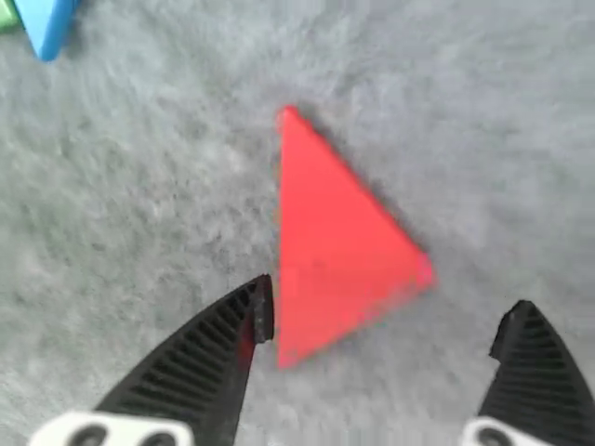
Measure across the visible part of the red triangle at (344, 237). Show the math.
Actual size: about 4.2 cm
Edges: (281, 236), (410, 239)
Size in the image = sqrt((410 - 281)^2 + (239 - 236)^2) = 129 px
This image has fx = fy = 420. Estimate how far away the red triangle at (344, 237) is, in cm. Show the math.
Distance = focal length * actual size / size in the image = 420 * 4.2 / 129 = 13.7 cm
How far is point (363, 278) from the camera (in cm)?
14.1
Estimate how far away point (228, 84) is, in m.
0.123
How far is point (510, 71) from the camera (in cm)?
11.5
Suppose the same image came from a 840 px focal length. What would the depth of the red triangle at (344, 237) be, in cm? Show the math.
Distance = focal length * actual size / size in the image = 840 * 4.2 / 129 = 27.3 cm
